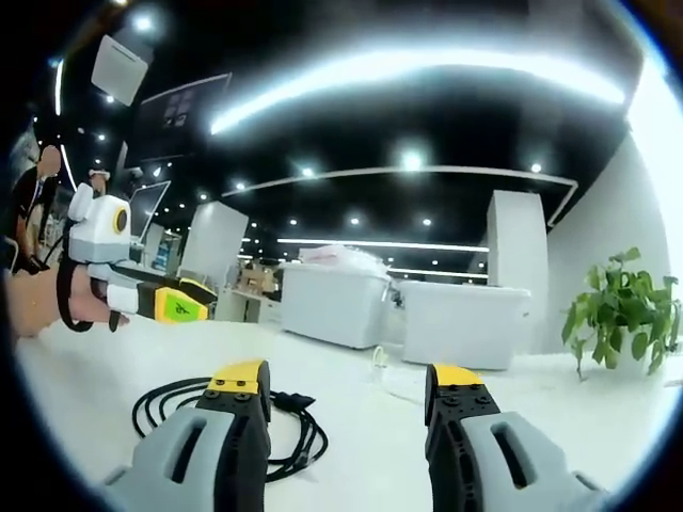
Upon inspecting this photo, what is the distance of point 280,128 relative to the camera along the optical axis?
2649mm

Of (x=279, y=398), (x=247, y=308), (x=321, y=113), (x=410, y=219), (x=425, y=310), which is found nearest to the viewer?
(x=279, y=398)

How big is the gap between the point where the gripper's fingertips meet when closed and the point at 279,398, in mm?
201

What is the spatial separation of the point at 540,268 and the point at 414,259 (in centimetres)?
340.3

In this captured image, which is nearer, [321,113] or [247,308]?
[321,113]

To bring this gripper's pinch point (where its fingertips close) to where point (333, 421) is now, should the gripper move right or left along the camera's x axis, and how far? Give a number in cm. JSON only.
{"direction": "left", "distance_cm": 3.5}

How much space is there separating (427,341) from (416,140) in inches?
103.37

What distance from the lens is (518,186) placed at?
104.49 inches

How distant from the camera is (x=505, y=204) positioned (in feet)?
8.037

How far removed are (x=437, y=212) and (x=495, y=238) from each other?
164.2cm

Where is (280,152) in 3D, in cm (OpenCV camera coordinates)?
(-114.0, -162.4, 312.3)

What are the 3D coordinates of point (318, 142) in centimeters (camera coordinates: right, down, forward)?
(-48.9, -159.6, 285.8)

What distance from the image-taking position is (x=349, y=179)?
3.685 m

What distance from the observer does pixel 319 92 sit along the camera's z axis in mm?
2026

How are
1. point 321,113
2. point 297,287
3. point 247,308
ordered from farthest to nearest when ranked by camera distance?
point 247,308 > point 321,113 > point 297,287

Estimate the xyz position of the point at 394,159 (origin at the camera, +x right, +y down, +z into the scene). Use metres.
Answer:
(0.573, -1.362, 2.941)

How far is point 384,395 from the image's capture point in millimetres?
329

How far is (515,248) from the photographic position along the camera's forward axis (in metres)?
2.264

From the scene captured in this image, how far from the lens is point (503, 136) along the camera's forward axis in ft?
6.412

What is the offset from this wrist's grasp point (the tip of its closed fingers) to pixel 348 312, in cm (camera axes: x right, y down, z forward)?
(-2.8, 13.2, 61.9)

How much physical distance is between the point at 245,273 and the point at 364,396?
4739 mm

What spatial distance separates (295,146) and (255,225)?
11.171 ft

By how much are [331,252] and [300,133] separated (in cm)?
261.2

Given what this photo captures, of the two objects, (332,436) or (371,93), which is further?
(371,93)

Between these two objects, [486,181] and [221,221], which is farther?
[221,221]

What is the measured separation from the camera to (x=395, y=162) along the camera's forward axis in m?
3.003

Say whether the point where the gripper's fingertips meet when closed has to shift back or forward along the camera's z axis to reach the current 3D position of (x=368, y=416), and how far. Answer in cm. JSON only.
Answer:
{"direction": "forward", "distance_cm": 11.6}
